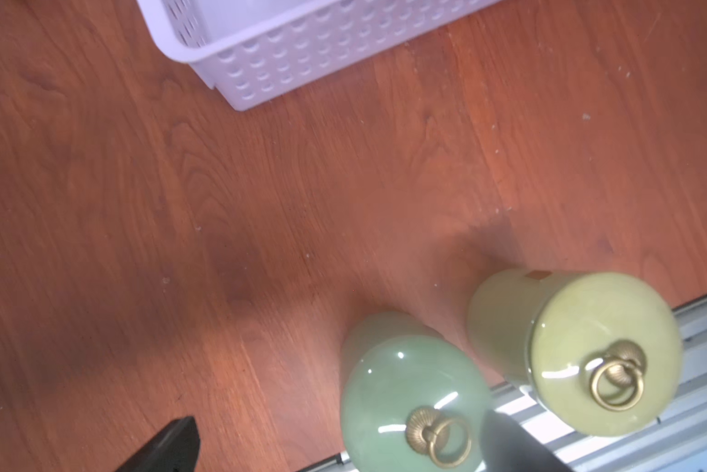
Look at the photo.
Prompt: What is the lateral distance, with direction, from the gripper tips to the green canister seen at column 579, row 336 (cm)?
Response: 11.6 centimeters to the right or so.

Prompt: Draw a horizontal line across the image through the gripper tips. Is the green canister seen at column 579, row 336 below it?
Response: No.

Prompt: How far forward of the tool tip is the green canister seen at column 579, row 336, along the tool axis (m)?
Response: Estimated 0.054 meters.

